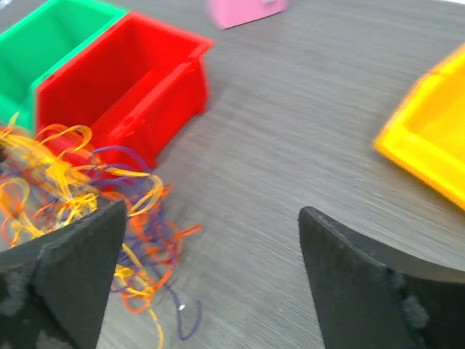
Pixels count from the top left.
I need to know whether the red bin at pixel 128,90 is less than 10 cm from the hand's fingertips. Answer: no
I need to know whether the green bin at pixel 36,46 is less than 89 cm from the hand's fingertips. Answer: yes
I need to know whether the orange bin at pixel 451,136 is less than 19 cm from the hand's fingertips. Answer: no
